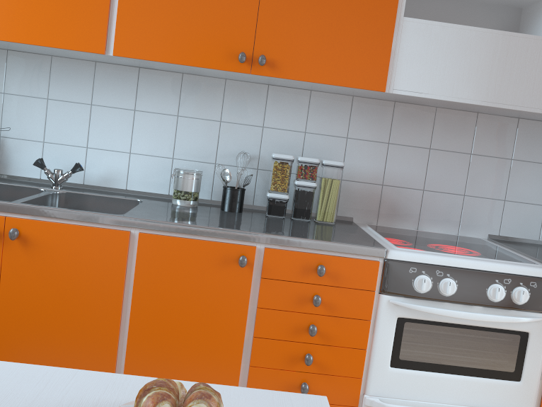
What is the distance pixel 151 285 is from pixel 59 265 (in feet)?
1.02

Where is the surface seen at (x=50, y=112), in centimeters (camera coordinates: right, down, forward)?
(-95, -39, 270)

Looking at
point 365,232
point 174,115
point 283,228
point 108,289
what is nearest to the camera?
point 108,289

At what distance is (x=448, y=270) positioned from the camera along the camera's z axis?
216cm

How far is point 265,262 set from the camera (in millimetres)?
2129

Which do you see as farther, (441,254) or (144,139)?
(144,139)

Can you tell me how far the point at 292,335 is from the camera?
216 cm

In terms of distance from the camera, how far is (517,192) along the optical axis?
9.26 ft

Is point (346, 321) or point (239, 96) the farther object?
point (239, 96)

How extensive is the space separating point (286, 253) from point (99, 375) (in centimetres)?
116

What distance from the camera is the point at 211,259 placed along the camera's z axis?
2.12 meters

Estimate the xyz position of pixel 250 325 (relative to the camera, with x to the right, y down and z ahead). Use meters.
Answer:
(-0.07, 0.42, 2.16)

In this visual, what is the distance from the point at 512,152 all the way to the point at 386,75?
0.81 meters

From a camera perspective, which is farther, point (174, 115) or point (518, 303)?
point (174, 115)

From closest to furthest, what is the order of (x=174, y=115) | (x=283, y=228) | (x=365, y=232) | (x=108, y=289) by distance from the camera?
(x=108, y=289), (x=283, y=228), (x=365, y=232), (x=174, y=115)

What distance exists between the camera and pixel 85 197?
8.45 feet

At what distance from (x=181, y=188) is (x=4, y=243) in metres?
0.72

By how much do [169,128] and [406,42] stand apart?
1.06 metres

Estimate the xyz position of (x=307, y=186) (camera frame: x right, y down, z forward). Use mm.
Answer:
(149, -70, 2567)

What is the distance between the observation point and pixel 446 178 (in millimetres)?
2803

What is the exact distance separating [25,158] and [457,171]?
1.90 m

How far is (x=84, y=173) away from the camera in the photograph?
274 cm

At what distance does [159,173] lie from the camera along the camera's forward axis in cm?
275
